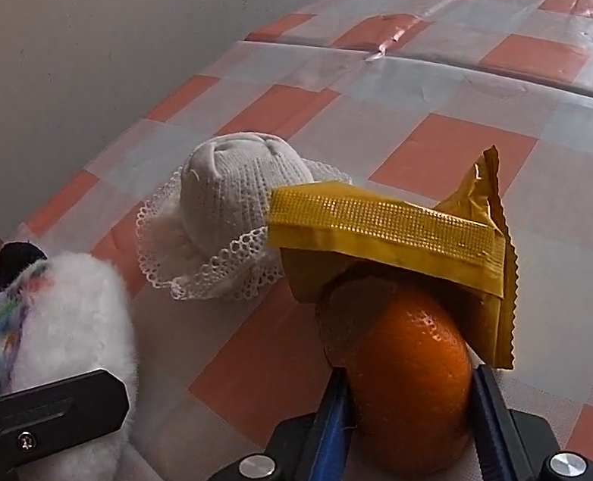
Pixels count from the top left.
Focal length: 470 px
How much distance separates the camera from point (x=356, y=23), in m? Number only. 0.330
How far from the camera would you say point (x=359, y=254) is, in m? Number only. 0.105
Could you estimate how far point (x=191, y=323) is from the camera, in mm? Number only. 173
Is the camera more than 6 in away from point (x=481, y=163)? No
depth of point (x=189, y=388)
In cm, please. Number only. 15.4
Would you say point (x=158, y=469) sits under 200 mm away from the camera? Yes
